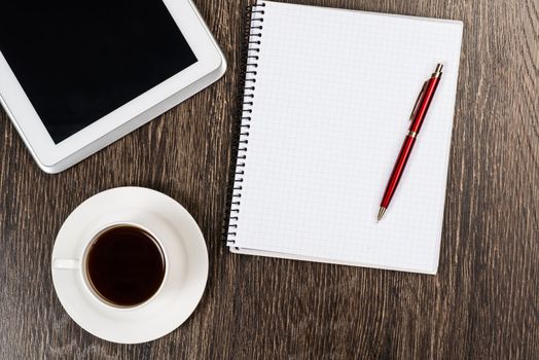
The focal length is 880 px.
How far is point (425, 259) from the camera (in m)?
0.739
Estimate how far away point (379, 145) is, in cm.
74.3
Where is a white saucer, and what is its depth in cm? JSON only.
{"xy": [178, 263], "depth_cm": 72.4}
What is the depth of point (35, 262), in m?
0.751
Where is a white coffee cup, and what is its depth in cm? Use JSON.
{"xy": [83, 265], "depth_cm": 70.2}
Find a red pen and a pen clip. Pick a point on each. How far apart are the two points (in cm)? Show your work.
Red pen: at (410, 136), depth ≈ 73.5 cm
Pen clip: at (419, 100), depth ≈ 74.1 cm
Gap across the image ≈ 3.2 cm
Depth gap = 74.1 - 73.5 = 0.6 cm
Straight-line distance = sqrt(gap across the image^2 + depth gap^2) = sqrt(3.2^2 + 0.6^2) = 3.3 cm
